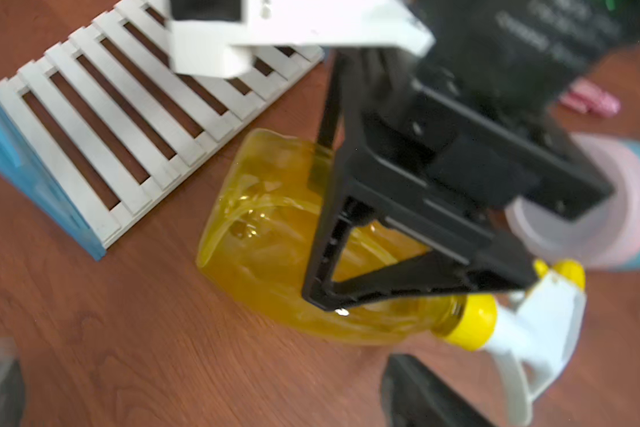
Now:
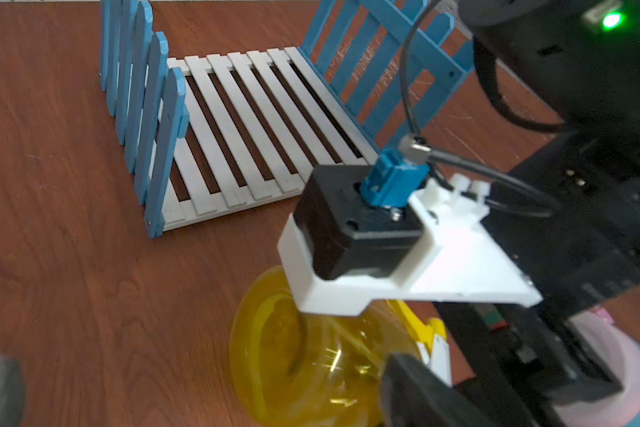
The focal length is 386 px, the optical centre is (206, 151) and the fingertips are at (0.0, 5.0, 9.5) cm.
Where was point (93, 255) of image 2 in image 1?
[44, 308]
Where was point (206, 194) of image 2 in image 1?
[136, 188]
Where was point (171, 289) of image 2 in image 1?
[134, 305]
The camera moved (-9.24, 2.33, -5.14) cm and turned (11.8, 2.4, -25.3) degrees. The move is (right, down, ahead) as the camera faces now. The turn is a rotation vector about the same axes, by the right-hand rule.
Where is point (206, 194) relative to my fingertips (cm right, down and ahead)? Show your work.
In image 1: (136, 188)
Lens distortion: small
Without the rotation = (136, 188) rotated by (-11.8, -2.4, 25.3) degrees = (90, 230)
Shift in x = 90 - 206 = -116 px
Pixels from centre = 90 - 206 = -116 px
Depth = (focal length * move right - pixels from centre * move ahead) / shift = (386 * (-9.24) - (-116) * (-5.14)) / (-116) = (-3566.64 - 596.24) / (-116) = -4162.88 / (-116) = 35.9 cm
Right of the camera ~ 0.0 cm
Down from the camera ~ 3.7 cm
From the fingertips = (right, down, depth) - fingertips = (0.0, 3.7, 35.9) - (0.0, 5.0, 9.5) = (0.0, -1.3, 26.4) cm
Would the fingertips close on that exact spot? no
